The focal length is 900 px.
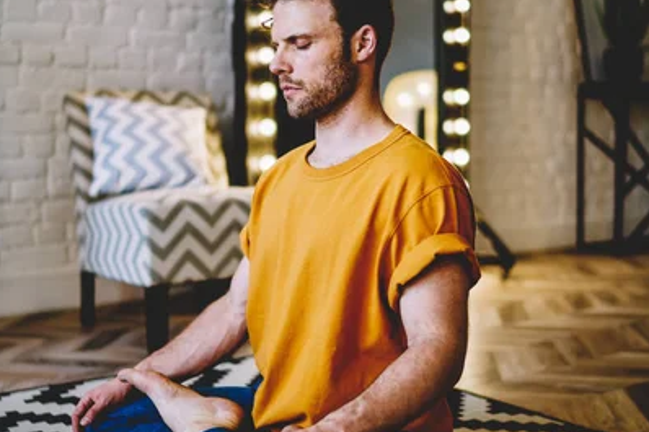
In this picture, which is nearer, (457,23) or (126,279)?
(126,279)

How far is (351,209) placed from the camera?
1254 mm

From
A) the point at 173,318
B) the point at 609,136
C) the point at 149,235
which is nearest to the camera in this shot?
the point at 149,235

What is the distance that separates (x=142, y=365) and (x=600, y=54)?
12.5ft

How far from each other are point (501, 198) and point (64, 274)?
2266 mm

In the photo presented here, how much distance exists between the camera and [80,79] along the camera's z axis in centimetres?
323

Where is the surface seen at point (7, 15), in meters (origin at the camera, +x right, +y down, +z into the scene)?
(-1.09, -0.69, 3.06)

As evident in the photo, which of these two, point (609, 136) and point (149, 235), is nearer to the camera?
point (149, 235)

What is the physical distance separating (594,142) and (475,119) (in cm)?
73

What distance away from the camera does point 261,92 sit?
3416mm

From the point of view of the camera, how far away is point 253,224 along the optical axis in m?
1.45

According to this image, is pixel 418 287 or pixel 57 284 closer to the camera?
pixel 418 287

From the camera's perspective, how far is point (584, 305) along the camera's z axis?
3.35 meters

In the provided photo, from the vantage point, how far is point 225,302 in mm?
1536

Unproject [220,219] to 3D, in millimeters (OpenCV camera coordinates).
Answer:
(-313, 10, 2703)

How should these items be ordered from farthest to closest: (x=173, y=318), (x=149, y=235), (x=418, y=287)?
(x=173, y=318) → (x=149, y=235) → (x=418, y=287)

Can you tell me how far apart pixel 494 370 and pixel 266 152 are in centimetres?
136

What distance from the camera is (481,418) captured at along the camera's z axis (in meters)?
2.06

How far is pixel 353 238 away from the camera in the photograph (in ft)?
4.06

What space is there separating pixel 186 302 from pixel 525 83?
220 cm

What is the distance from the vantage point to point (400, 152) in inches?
49.5

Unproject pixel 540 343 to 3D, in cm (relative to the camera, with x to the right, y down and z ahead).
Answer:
(66, 39, 279)

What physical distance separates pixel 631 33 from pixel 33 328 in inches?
127
